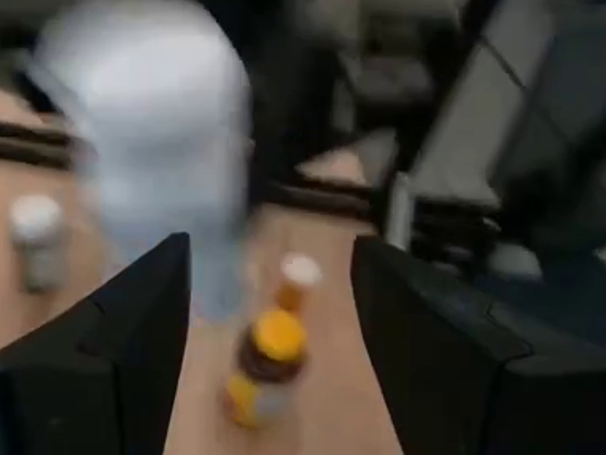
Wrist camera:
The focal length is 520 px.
Sorting the white cap @ (35, 210) and the small bottle @ (272, 349) by pixel x in ascending order, which comes first, the small bottle @ (272, 349) or the white cap @ (35, 210)?
the white cap
If the arm on the image's left takes whichever of the two is further left, which does it take, the white cap @ (35, 210) or the small bottle @ (272, 349)?
the white cap
